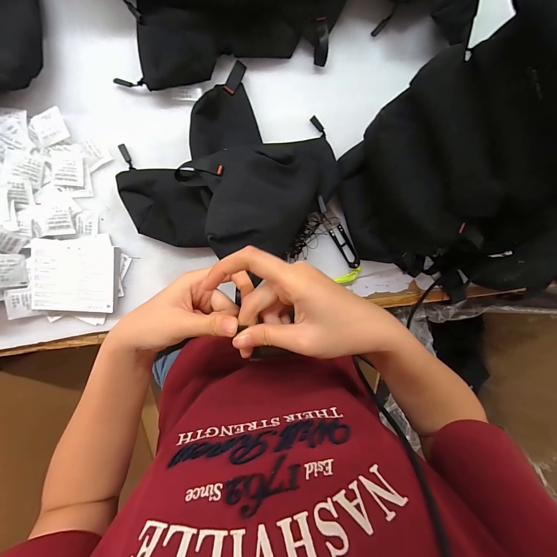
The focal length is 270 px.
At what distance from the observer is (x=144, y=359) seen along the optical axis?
267 mm

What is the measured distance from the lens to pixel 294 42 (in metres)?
0.377

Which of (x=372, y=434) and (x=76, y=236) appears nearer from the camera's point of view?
(x=372, y=434)

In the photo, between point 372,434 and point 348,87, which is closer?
point 372,434

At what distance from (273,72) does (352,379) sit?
436 mm

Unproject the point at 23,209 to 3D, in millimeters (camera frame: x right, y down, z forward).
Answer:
(-335, -90, 359)

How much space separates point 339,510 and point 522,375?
36.72 inches

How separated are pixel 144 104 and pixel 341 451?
46.5 centimetres

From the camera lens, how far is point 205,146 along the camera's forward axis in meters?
0.337

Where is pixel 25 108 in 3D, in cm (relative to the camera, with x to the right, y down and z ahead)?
(-32.8, -22.1, 35.4)

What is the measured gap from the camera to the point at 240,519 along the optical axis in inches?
7.32

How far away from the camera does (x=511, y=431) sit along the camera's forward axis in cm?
86.7

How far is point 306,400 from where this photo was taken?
0.945ft

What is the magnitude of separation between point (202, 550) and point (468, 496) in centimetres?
21.2

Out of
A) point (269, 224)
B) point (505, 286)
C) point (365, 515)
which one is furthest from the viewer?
point (505, 286)

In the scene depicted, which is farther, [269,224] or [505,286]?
[505,286]

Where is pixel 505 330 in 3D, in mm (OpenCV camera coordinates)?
(688, 157, 830)

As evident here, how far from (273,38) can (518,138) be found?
32.3 centimetres

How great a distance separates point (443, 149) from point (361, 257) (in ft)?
0.541

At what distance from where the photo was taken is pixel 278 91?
0.385 metres

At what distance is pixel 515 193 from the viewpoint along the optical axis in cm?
28.2

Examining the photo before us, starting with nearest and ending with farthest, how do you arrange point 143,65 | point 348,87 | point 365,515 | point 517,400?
1. point 365,515
2. point 143,65
3. point 348,87
4. point 517,400

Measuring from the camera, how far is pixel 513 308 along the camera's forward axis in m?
0.640
